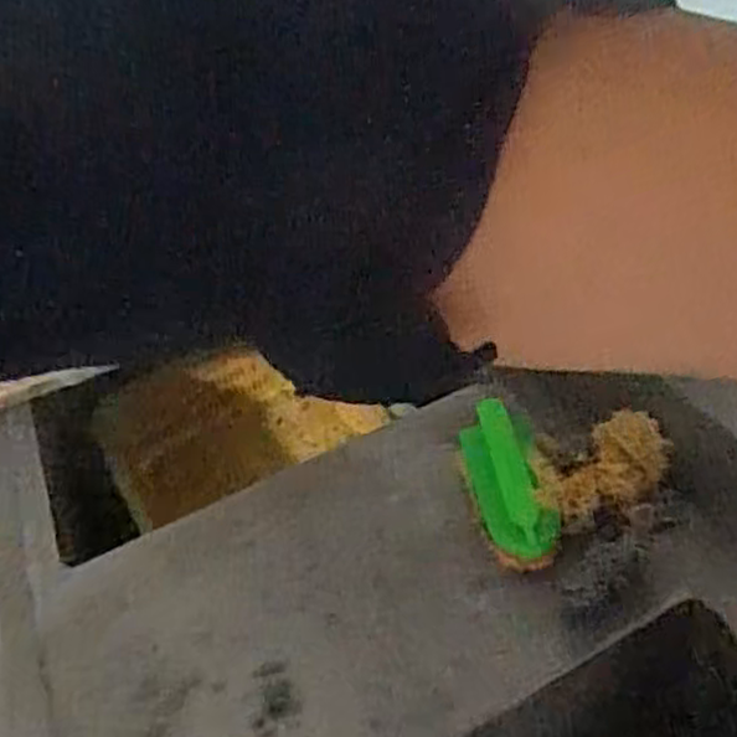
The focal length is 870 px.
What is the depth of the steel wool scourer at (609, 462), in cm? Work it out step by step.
Edges: (538, 492), (670, 444)
Actual size across the view ~ 10.9 cm
Size in pixels = sqrt((670 - 538)**2 + (492 - 444)**2) = 140 px
Distance = focal length * actual size / size in pixels = 870 * 10.9 / 140 = 67.7 cm
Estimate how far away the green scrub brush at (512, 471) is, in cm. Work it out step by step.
Edges: (478, 403), (545, 562)
Actual size across the view ~ 13.9 cm
Size in pixels = sqrt((545 - 478)**2 + (562 - 403)**2) = 173 px
Distance = focal length * actual size / size in pixels = 870 * 13.9 / 173 = 69.9 cm
